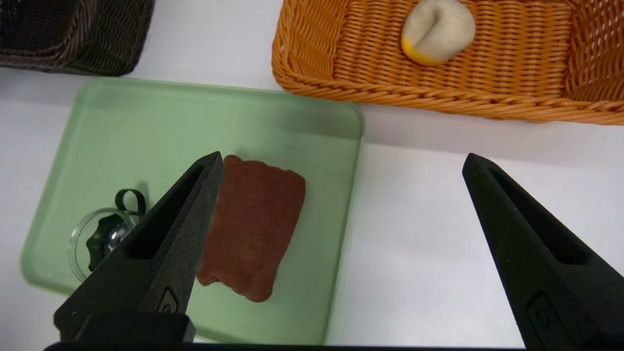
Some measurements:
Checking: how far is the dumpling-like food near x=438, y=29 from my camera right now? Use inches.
11.4in.

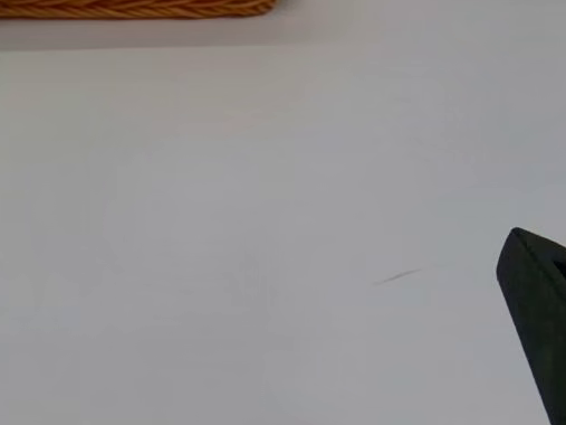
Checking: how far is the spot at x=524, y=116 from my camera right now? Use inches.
15.0in.

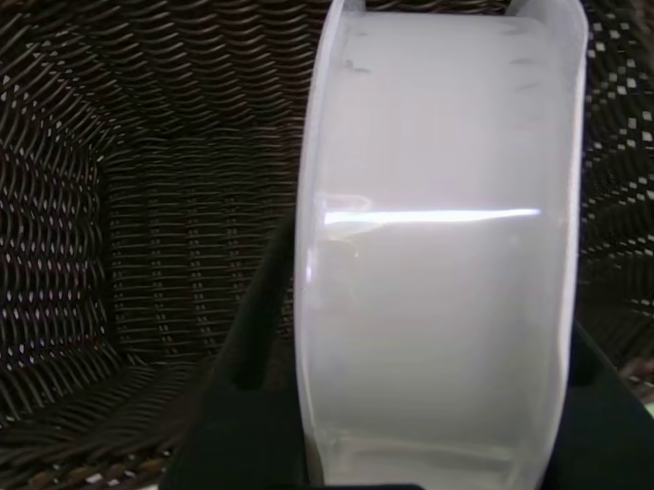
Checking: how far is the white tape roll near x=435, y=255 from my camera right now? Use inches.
2.8in.

